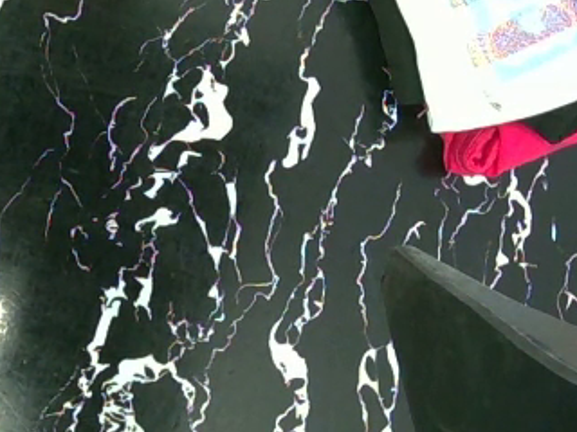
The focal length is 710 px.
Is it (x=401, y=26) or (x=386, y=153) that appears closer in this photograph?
(x=401, y=26)

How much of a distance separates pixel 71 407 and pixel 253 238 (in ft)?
0.418

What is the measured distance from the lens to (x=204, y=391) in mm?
372

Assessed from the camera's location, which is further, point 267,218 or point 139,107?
point 267,218

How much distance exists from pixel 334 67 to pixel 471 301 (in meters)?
0.299

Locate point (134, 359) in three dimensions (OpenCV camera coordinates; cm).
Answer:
(-7.9, 7.3, 35.9)

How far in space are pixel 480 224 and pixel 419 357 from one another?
0.308 metres

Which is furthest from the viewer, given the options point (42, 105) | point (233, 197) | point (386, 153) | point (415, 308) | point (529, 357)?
point (386, 153)

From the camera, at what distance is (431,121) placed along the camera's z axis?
38.4 cm

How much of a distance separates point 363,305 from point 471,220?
0.083m

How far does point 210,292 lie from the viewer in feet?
1.223

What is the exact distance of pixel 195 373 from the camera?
14.57 inches

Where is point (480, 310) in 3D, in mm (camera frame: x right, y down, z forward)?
(28, 14, 111)

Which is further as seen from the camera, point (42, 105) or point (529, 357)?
point (42, 105)

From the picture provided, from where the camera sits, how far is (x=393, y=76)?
40.2 centimetres

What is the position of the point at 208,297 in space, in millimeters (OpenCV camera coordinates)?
(-43, 43, 373)

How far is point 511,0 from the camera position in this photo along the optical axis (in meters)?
0.372

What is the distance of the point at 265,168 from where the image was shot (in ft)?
1.259

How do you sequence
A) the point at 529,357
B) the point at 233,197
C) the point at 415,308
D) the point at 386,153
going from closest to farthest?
the point at 529,357, the point at 415,308, the point at 233,197, the point at 386,153

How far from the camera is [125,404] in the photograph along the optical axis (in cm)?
35.7

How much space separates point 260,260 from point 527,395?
291mm

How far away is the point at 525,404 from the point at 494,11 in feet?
1.016

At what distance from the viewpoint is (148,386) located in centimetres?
36.2
